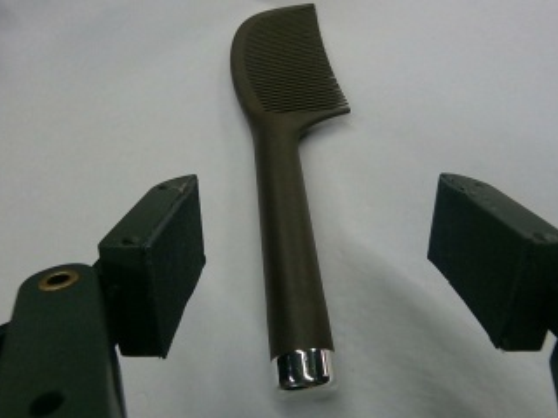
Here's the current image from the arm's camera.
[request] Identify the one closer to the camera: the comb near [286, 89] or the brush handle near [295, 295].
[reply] brush handle
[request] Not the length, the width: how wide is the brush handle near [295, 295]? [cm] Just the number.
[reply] 1.7
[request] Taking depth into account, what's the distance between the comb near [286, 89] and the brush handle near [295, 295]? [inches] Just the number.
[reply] 4.3
